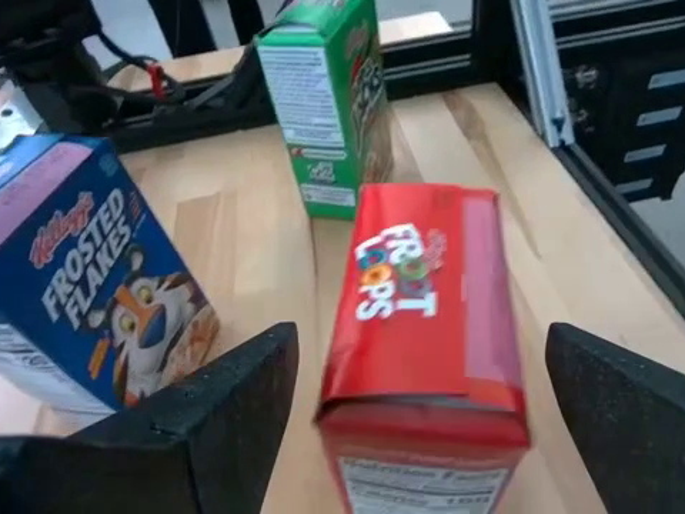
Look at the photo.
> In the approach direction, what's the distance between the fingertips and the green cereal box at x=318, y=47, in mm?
about 145 mm
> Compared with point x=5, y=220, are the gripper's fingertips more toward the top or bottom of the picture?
bottom
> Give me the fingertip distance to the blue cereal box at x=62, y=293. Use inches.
about 5.1 in
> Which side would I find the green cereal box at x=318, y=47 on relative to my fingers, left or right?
left
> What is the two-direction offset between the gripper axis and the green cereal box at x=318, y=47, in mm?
41 mm left, 76 mm up
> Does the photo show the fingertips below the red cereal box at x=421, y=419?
nope
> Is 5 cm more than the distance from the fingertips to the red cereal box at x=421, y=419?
yep
